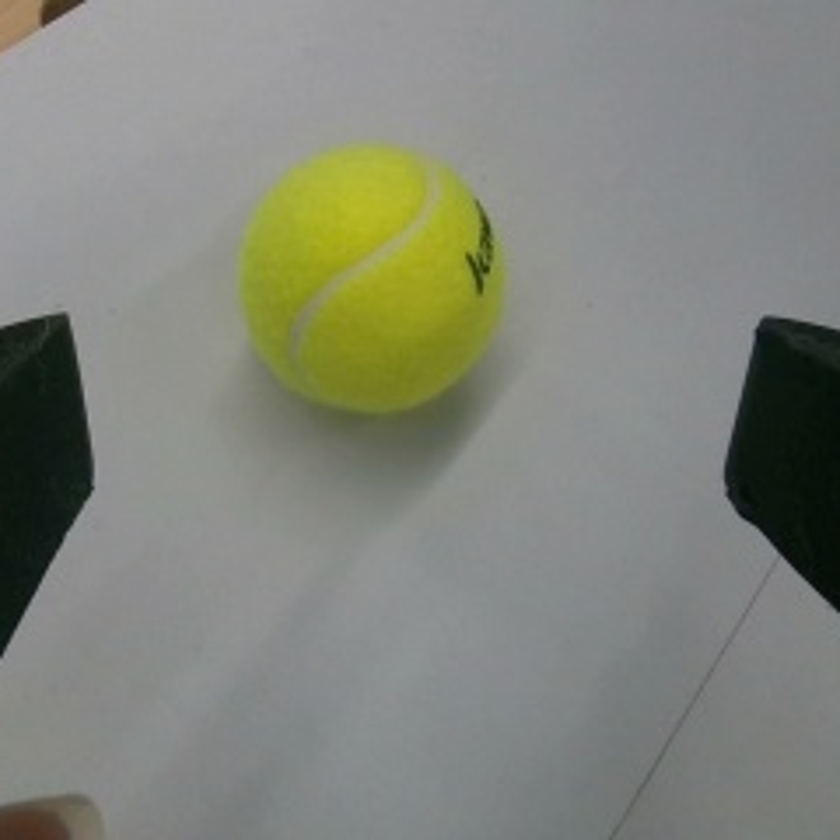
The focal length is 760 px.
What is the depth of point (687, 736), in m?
0.18
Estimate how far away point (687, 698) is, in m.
0.18
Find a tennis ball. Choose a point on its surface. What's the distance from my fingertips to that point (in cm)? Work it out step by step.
Where the fingertips would meet: at (394, 387), depth ≈ 10.8 cm
Tennis ball: at (372, 260), depth ≈ 16.3 cm
Ahead = object depth - fingertip depth = 16.3 - 10.8 = 5.5 cm
Right of the fingertips ≈ -0.2 cm
Down from the fingertips ≈ -3.0 cm
Straight-line distance = sqrt(ahead^2 + right^2 + down^2) = sqrt(5.5^2 + (-0.2)^2 + (-3.0)^2) = 6.3 cm
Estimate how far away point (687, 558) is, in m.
0.20
